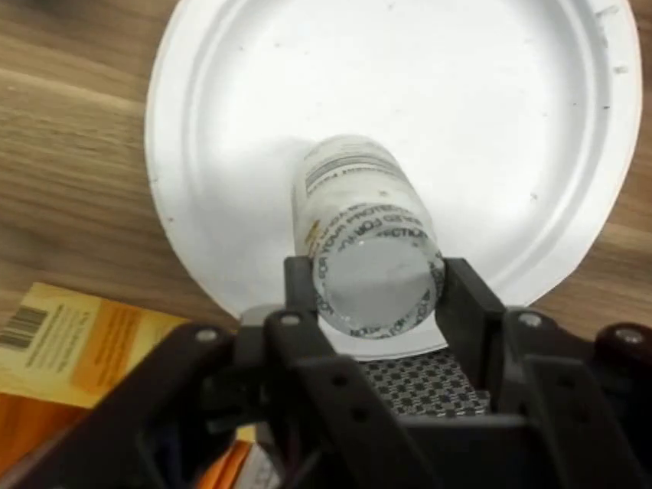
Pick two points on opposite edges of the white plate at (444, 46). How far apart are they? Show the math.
True size ≈ 21.6 cm
Edge pixels: (146, 126), (637, 126)
Apparent size = 637 − 146 = 491 px
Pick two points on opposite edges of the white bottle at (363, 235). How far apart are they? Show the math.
True size ≈ 3.7 cm
Edge pixels: (310, 257), (426, 211)
Apparent size = √((426 − 310)² + (257 − 211)²) = 125 px
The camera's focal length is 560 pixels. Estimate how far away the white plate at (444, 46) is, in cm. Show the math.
Depth = focal length × true size / apparent size = 560 × 21.6 / 491 = 24.6 cm
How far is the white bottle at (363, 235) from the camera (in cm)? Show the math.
Depth = focal length × true size / apparent size = 560 × 3.7 / 125 = 16.6 cm
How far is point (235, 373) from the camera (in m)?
0.12
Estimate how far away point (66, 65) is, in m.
0.24
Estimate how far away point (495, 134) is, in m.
0.27
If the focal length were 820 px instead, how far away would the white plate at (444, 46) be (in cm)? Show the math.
Depth = focal length × true size / apparent size = 820 × 21.6 / 491 = 36.1 cm
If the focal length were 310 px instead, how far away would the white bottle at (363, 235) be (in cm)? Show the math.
Depth = focal length × true size / apparent size = 310 × 3.7 / 125 = 9.2 cm
